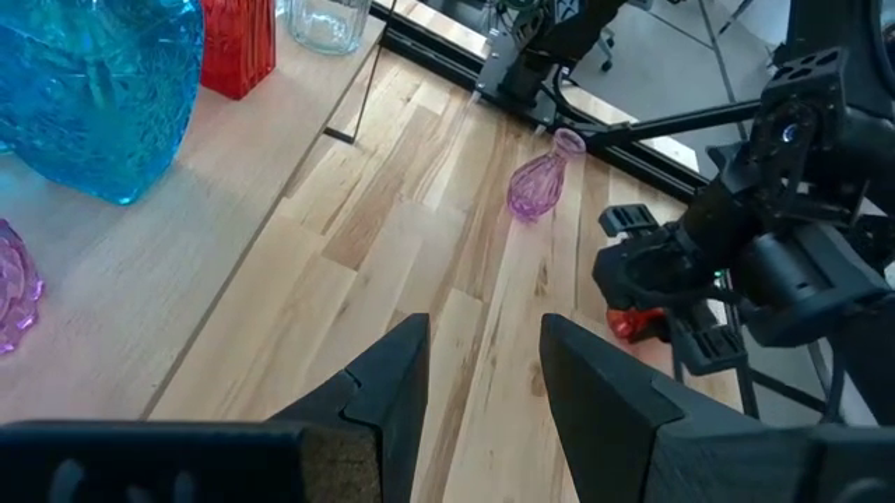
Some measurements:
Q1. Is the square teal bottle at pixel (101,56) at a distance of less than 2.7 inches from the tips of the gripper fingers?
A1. no

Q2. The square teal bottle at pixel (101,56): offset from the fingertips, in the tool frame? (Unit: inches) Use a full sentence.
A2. Measured from the fingertips in the gripper's own frame, the square teal bottle at pixel (101,56) lies 5.2 inches to the left, 2.6 inches up and 2.9 inches forward.

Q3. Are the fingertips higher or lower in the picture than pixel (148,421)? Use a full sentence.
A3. The fingertips are higher in the picture.

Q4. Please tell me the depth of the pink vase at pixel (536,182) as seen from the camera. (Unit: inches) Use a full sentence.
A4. The scene depth at the pink vase at pixel (536,182) is 20.4 inches.

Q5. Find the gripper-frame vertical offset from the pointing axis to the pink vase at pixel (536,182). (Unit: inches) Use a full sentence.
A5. The up/down move of the end effector in its own frame that lines it up with the pink vase at pixel (536,182) is 1.7 inches down.

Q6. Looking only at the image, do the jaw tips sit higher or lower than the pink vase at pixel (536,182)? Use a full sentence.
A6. The jaw tips are lower in the image.

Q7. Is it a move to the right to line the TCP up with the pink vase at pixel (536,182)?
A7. yes

